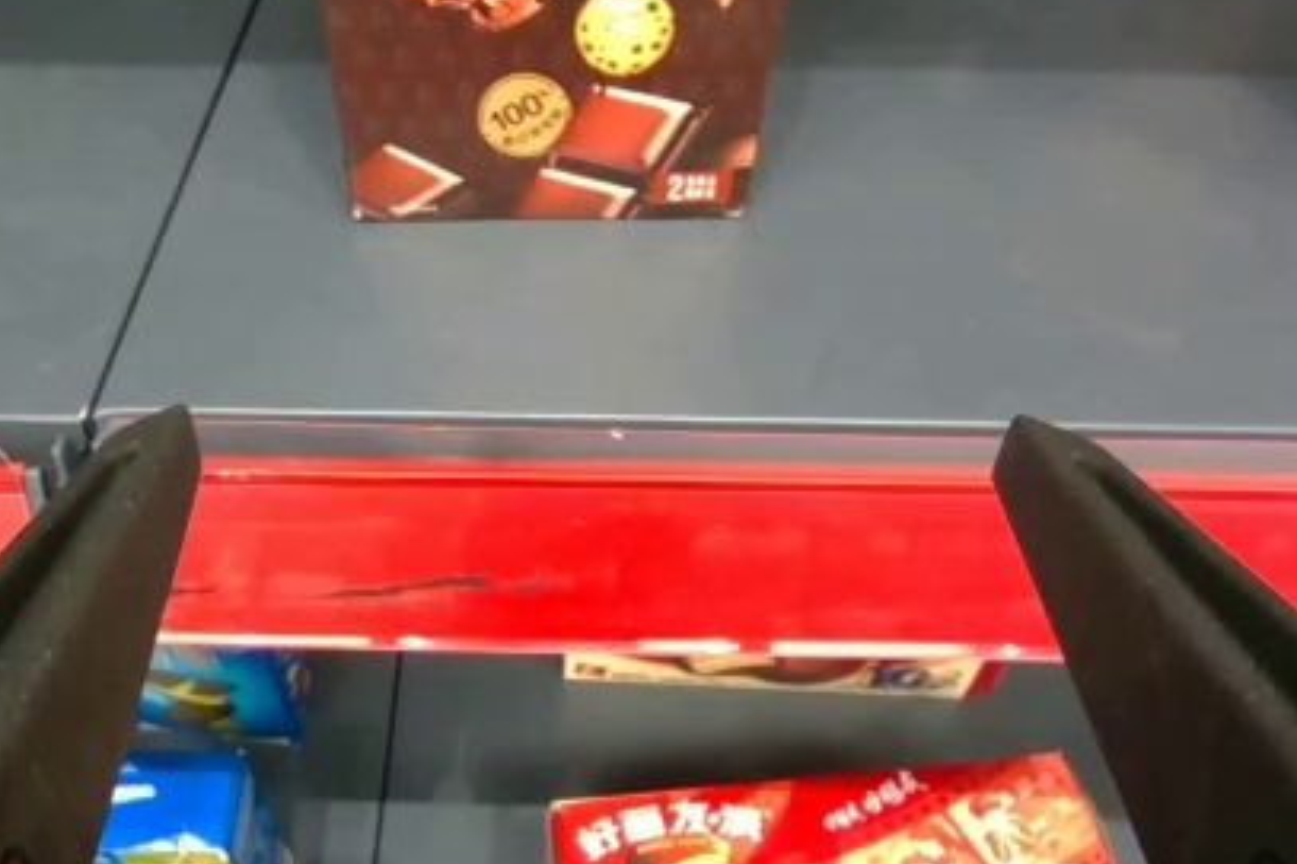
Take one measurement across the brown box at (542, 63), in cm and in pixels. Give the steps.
Real size: about 9.2 cm
Edge pixels: (333, 63), (772, 63)
Size in pixels = 772 - 333 = 439 px
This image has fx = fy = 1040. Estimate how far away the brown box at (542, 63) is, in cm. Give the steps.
Depth = focal length * real size / size in pixels = 1040 * 9.2 / 439 = 21.8 cm
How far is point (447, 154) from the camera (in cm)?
23.2
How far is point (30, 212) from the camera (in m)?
0.250
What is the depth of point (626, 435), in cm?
20.3
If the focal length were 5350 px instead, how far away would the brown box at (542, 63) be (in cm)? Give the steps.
Depth = focal length * real size / size in pixels = 5350 * 9.2 / 439 = 112.1 cm
